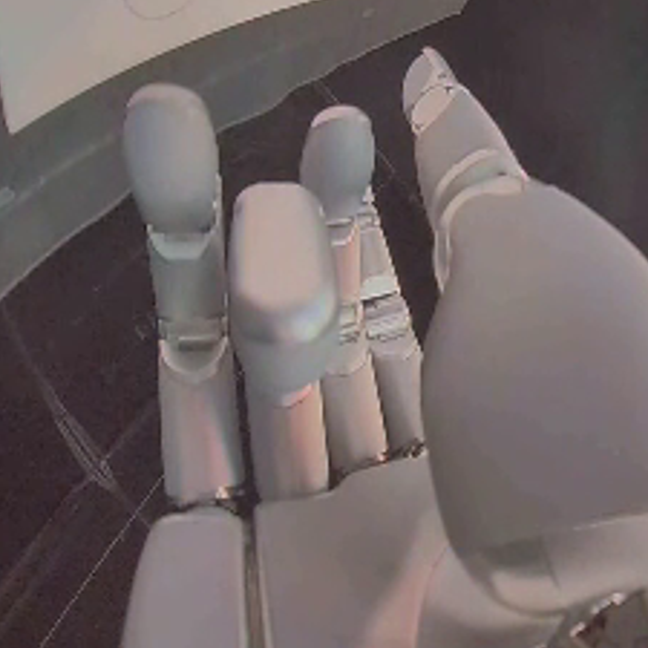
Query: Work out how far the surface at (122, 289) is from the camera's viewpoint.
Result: 69.2cm
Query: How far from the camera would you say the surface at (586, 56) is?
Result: 76.8cm
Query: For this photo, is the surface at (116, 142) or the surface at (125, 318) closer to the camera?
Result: The surface at (116, 142)
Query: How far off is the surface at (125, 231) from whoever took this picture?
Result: 71.1cm
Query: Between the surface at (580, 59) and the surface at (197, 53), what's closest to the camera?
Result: The surface at (197, 53)
